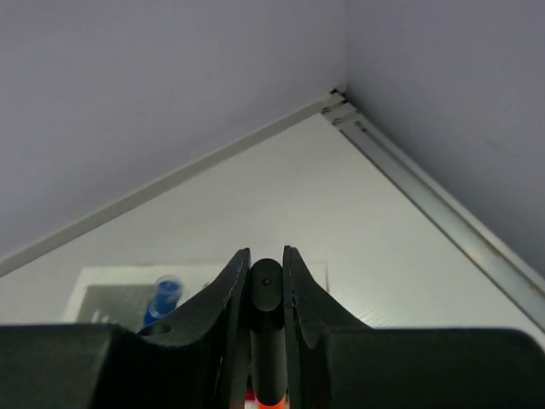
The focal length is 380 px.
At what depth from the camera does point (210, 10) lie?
1.352 ft

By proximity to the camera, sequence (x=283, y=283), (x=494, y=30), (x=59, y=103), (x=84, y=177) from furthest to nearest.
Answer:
(x=84, y=177) → (x=59, y=103) → (x=494, y=30) → (x=283, y=283)

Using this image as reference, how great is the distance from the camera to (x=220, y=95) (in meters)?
0.492

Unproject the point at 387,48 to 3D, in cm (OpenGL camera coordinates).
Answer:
(14.1, 19.2, -46.1)

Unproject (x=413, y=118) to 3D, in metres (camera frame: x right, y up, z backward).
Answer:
(0.180, 0.110, -0.477)

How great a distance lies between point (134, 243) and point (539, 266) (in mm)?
452

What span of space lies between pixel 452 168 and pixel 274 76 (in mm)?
259

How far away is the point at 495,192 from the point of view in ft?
1.333

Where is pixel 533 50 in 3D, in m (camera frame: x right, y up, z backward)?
(0.210, 0.124, -0.297)

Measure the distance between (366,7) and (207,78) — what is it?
0.214m

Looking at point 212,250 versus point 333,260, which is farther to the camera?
point 212,250

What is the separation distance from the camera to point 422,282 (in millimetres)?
372

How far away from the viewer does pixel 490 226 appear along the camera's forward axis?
421mm

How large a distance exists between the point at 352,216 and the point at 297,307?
0.353 meters

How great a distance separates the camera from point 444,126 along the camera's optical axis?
0.433 metres

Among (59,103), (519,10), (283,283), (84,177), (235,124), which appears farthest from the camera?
(235,124)

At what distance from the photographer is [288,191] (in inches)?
18.34

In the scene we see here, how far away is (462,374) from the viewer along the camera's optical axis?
1.21 inches

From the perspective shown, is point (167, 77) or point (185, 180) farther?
point (185, 180)

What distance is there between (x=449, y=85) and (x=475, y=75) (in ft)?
0.121

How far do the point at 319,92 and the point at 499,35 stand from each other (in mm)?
286

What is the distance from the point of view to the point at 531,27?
290mm

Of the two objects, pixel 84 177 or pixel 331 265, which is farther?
pixel 84 177
